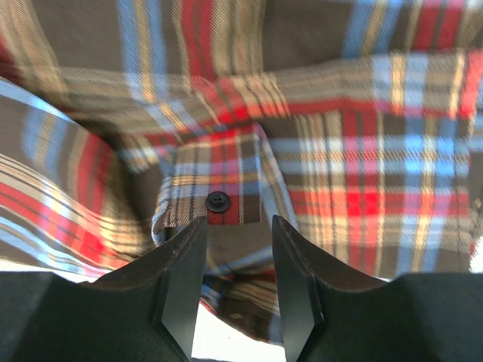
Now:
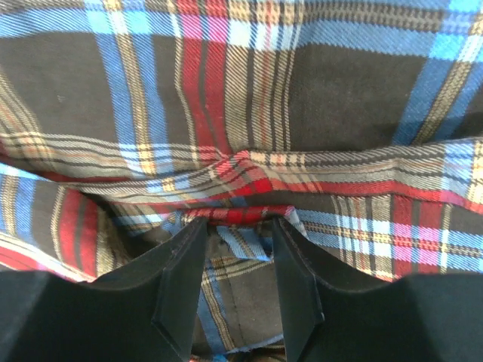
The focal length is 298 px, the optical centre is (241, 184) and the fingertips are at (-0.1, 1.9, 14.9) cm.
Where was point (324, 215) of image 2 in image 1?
[290, 137]
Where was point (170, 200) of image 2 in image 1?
[166, 128]
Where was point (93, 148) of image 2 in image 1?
[102, 82]
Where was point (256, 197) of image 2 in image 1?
[236, 120]
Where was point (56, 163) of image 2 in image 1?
[70, 96]
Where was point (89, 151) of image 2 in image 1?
[99, 84]
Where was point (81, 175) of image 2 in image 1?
[91, 107]
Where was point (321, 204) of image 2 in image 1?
[287, 122]
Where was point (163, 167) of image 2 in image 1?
[161, 96]
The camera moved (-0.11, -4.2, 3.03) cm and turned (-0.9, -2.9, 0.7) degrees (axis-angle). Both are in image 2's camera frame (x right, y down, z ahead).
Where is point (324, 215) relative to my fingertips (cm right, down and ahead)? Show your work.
In image 1: (290, 137)
Lens distortion: small
Without the rotation = (290, 137) rotated by (0.9, 2.9, -0.7) degrees = (305, 131)
Shift in y = 131 − 215 = -84 px
Pixels from centre = 131 − 184 = -53 px
Depth = (focal length × move down − pixels from centre × move ahead) ÷ shift = (298 × (-4.2) − (-53) × 3.03) ÷ (-84) = (-1251.6 − (-160.59)) ÷ (-84) = -1091.01 ÷ (-84) = 13.0 cm
Right of the camera = (x − centre x) × depth ÷ focal length = (324 − 241) × 13.0 ÷ 298 = 3.6 cm
Down from the camera = (y − centre y) × depth ÷ focal length = (215 − 184) × 13.0 ÷ 298 = 1.4 cm
Offset = (right, down, depth) − fingertips = (3.6, 1.4, 13.0) − (-0.1, 1.9, 14.9) = (3.7, -0.5, -1.9) cm
Between the fingers? no
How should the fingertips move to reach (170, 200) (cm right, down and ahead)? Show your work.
In image 1: (166, 128)
Lens distortion: small
Without the rotation = (166, 128) rotated by (0.9, 2.9, -0.7) degrees = (181, 125)
Shift in y = 125 − 200 = -75 px
Pixels from centre = 125 − 184 = -59 px
Depth = (focal length × move down − pixels from centre × move ahead) ÷ shift = (298 × (-4.2) − (-59) × 3.03) ÷ (-75) = (-1251.6 − (-178.77)) ÷ (-75) = -1072.83 ÷ (-75) = 14.3 cm
Right of the camera = (x − centre x) × depth ÷ focal length = (170 − 241) × 14.3 ÷ 298 = -3.4 cm
Down from the camera = (y − centre y) × depth ÷ focal length = (200 − 184) × 14.3 ÷ 298 = 0.8 cm
Offset = (right, down, depth) − fingertips = (-3.4, 0.8, 14.3) − (-0.1, 1.9, 14.9) = (-3.3, -1.1, -0.6) cm
Between the fingers? maybe
